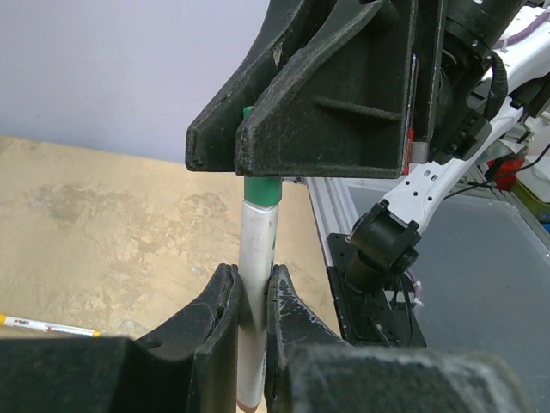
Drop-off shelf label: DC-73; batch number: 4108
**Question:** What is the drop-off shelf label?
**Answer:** DC-73

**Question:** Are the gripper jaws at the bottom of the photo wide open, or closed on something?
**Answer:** Closed on something

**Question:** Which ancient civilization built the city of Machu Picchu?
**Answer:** Machu Picchu was built by the Inca civilization.

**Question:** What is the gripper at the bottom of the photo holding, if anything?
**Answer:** It is holding a white marker with a green top.

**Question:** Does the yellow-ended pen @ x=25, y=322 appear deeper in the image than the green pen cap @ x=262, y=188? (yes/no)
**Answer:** yes

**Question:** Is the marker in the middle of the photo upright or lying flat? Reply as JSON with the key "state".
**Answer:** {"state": "upright"}

